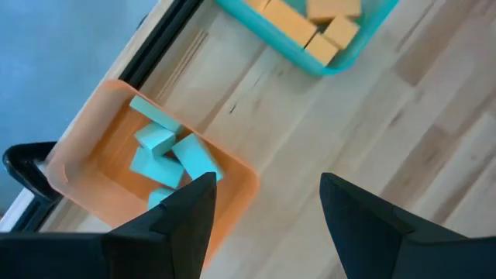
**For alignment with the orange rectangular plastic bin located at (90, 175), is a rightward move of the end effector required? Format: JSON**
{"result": false}

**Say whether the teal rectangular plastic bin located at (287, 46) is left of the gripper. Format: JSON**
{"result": false}

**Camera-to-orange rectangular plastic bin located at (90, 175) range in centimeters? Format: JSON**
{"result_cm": 29.8}

